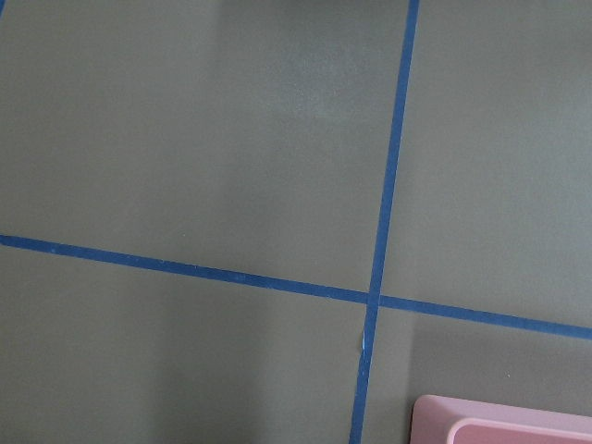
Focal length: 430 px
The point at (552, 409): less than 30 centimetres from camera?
No

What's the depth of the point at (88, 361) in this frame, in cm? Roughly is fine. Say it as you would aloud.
Thirty-seven centimetres

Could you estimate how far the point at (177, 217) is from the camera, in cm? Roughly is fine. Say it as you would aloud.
Thirty-nine centimetres

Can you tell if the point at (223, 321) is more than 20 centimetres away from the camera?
Yes

